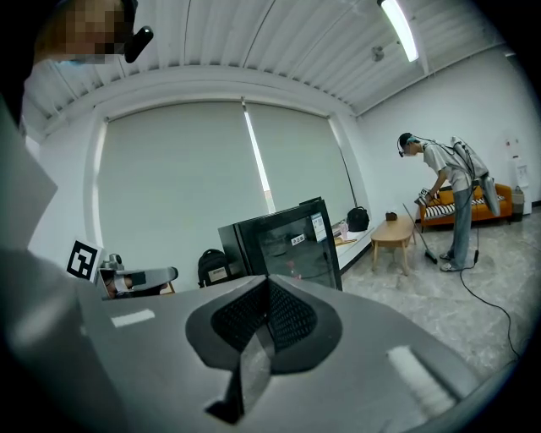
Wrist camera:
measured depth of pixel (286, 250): 0.43 meters
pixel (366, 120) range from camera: 2.17 meters
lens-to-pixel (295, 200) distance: 1.56 meters
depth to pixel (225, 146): 1.28 meters
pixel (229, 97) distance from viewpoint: 1.27 meters
